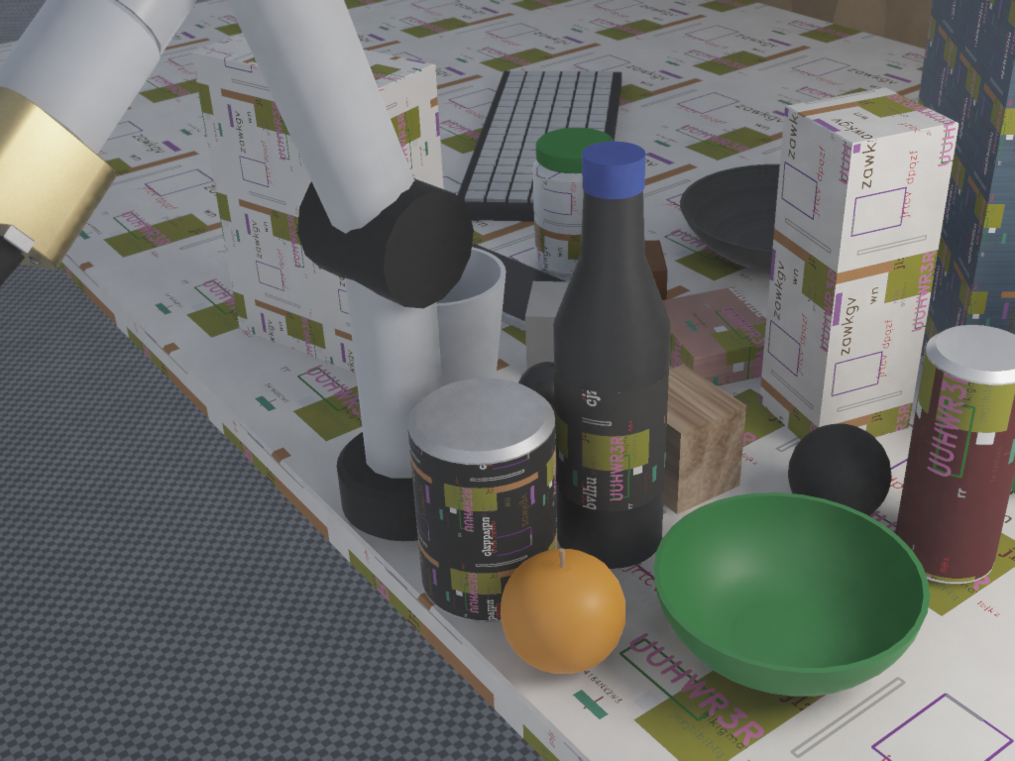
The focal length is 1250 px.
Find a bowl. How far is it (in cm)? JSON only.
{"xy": [790, 592], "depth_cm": 66.3}
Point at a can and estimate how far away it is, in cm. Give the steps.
Position in the image: (481, 489)
Opposite edges: (481, 378), (485, 621)
Span in the image = sqrt((485 - 481)^2 + (621 - 378)^2) = 243 px
True span: about 12.6 cm
Depth = focal length * true span / span in the image = 1250 * 12.6 / 243 = 64.8 cm
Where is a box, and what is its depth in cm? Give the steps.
Position in the image: (853, 259)
Opposite edges: (772, 257), (933, 271)
Span in the image = sqrt((933 - 772)^2 + (271 - 257)^2) = 162 px
True span: about 9.3 cm
Depth = focal length * true span / span in the image = 1250 * 9.3 / 162 = 71.8 cm
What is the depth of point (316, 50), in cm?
55.3
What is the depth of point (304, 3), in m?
0.538
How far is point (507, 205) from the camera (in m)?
1.071
